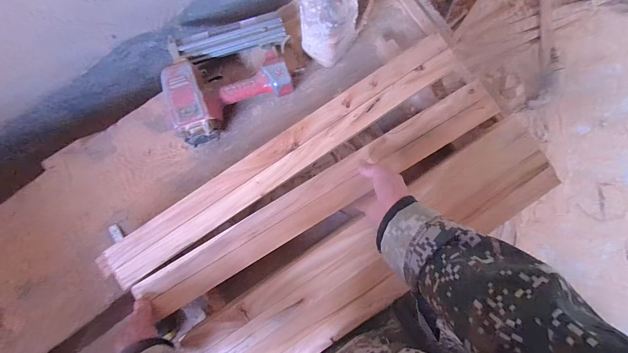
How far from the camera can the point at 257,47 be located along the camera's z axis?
1.994 ft

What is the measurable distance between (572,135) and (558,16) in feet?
1.92

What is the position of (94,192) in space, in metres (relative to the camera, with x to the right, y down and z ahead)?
(-0.484, 0.035, 0.610)

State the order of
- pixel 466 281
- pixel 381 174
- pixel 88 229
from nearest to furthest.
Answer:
pixel 466 281
pixel 381 174
pixel 88 229

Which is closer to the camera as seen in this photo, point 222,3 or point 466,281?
point 466,281

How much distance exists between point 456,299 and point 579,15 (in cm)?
180.5

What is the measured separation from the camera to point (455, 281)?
0.30 metres

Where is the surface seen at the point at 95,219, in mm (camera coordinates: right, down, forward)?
(-476, 93, 602)

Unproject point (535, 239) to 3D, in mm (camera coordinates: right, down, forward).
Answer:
(1040, 295, 1301)

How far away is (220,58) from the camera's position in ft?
2.01

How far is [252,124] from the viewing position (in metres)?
0.61

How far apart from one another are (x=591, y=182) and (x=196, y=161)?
5.835 feet

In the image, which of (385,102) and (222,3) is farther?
(222,3)

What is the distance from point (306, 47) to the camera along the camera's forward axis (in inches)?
22.78

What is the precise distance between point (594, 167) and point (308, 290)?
5.381 feet

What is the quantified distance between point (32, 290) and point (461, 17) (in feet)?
5.88

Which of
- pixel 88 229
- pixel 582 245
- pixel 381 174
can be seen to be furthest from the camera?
pixel 582 245

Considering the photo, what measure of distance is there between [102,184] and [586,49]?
2.07 m

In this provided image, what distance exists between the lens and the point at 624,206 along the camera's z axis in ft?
4.43

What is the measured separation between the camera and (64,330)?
60.8 centimetres

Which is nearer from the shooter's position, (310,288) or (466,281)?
(466,281)

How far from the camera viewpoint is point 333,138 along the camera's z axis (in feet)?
1.74

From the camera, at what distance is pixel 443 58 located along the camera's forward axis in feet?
1.78
